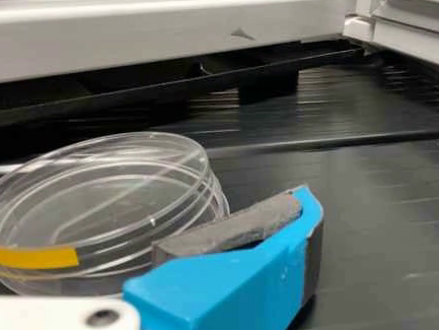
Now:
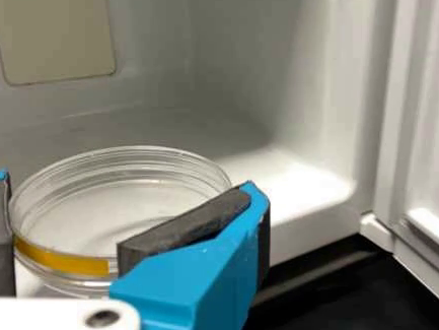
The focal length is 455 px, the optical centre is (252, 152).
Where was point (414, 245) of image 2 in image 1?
[394, 17]
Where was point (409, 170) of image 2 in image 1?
out of view
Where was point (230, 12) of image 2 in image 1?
out of view
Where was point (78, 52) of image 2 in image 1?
out of view
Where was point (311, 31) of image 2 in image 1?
out of view
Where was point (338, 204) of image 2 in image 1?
[328, 0]
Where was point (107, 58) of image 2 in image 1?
out of view
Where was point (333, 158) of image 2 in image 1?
out of view
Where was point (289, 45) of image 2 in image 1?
out of view
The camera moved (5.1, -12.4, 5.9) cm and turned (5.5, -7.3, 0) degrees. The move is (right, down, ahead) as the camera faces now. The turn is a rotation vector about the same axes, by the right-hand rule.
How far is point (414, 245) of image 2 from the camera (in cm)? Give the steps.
Match in image 1: (394, 17)
Lens distortion: small
Corrected for the turn = (394, 17) rotated by (-5.5, 7.3, 0) degrees = (456, 58)
Disparity in y = 58 - 245 = -187 px
Pixels from centre = 58 - 152 = -94 px
Depth = (focal length * move down - pixels from centre * move ahead) / disparity = (455 * (-12.4) - (-94) * 5.9) / (-187) = (-5642 - (-554.6)) / (-187) = -5087.4 / (-187) = 27.2 cm
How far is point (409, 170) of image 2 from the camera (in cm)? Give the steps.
Match in image 1: out of view, so can't triangulate
Depth ~ 26.6 cm
